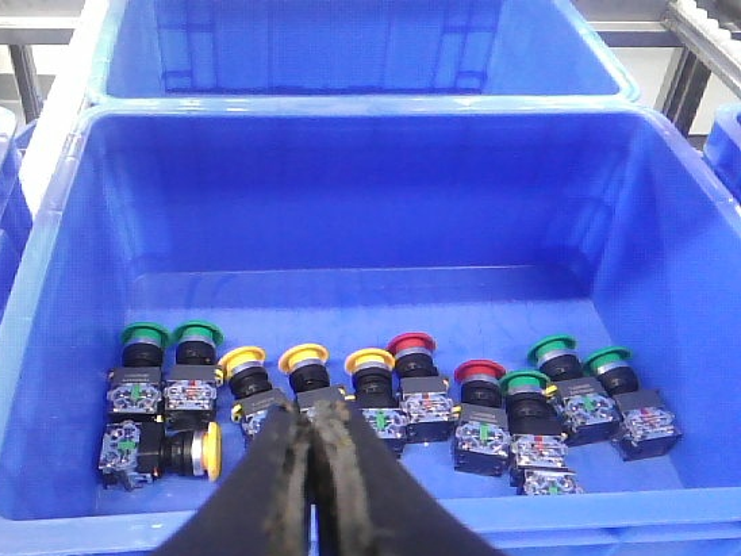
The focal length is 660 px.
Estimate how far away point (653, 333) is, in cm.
48.9
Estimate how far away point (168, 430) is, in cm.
45.7
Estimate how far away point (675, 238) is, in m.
0.460
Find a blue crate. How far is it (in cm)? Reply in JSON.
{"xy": [165, 48], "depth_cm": 76.3}
